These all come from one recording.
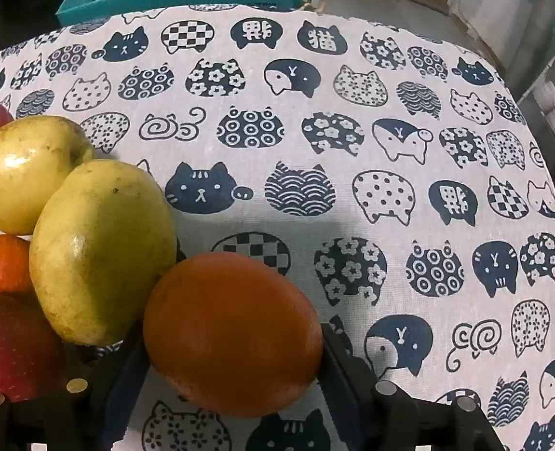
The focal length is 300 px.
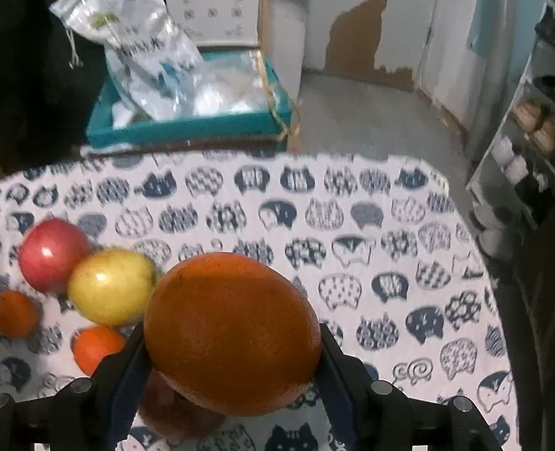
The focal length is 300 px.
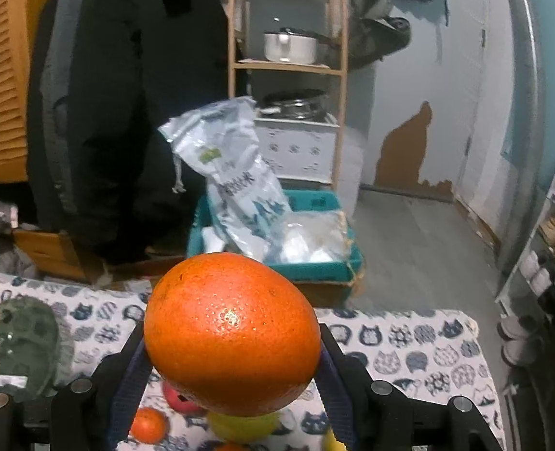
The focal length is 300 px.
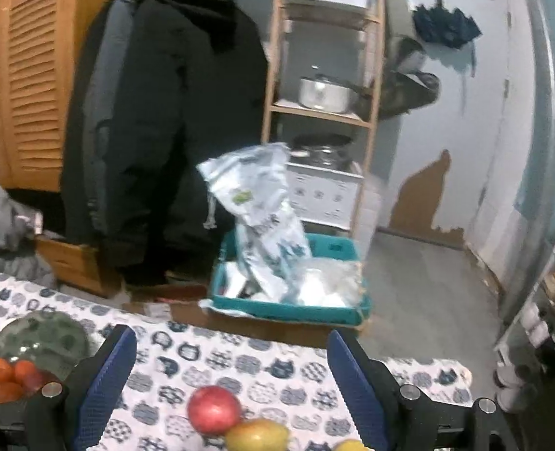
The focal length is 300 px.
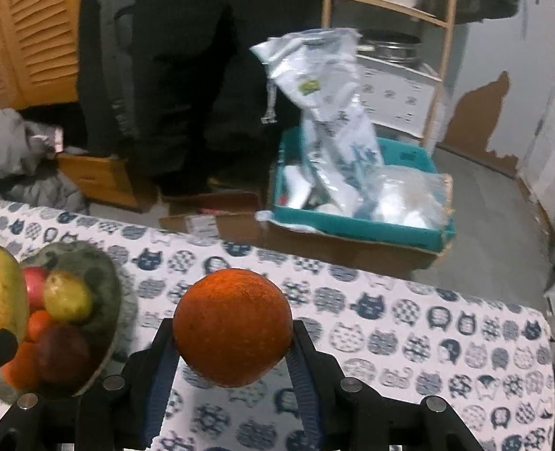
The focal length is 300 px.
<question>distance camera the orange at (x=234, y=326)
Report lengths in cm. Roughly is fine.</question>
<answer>9 cm</answer>
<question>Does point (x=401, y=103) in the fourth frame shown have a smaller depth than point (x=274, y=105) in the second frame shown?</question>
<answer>no</answer>
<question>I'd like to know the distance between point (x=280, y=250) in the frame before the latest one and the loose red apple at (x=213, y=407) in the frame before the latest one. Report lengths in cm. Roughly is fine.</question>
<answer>41 cm</answer>
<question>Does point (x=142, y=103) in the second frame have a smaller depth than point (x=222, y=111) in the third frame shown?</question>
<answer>yes</answer>
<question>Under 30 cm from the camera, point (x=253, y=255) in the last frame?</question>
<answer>no</answer>
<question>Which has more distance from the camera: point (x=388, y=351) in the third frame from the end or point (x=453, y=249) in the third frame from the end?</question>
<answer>point (x=453, y=249) in the third frame from the end</answer>
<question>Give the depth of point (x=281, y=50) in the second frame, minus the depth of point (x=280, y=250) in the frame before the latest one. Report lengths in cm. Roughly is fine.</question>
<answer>27 cm</answer>
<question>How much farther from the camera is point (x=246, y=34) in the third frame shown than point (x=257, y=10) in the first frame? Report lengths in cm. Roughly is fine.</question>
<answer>68 cm</answer>
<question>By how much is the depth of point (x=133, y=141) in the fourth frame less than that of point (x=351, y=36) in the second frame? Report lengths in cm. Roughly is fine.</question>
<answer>75 cm</answer>
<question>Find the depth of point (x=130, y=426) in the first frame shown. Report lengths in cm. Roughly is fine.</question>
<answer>10 cm</answer>
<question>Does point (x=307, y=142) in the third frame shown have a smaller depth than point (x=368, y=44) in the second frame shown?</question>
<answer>yes</answer>
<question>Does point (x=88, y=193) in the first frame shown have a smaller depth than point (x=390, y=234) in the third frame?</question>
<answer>yes</answer>
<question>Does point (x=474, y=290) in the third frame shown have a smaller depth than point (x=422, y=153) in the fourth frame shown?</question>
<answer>yes</answer>
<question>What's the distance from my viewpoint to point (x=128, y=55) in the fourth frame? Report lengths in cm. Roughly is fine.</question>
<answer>54 cm</answer>
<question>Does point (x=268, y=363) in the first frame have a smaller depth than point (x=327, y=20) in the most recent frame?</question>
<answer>yes</answer>
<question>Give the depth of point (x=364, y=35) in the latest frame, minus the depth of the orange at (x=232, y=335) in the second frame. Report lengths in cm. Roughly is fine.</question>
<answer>61 cm</answer>
